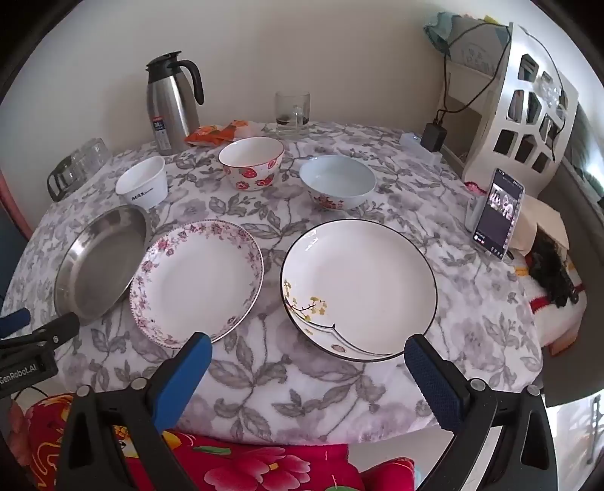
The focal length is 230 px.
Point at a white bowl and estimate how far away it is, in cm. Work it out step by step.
Location: (336, 181)
Edges: (302, 182), (376, 182)
Apparent size = 376 - 302 = 74 px
Real size ~ 11.1 cm
Depth = focal length * real size / apparent size = 230 * 11.1 / 74 = 34.5 cm
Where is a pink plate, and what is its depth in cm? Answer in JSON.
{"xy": [198, 278], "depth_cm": 27.6}
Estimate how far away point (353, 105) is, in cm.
55.3
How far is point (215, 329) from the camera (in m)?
0.236
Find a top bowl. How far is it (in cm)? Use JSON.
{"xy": [252, 169], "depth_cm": 32.6}
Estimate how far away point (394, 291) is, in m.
0.273
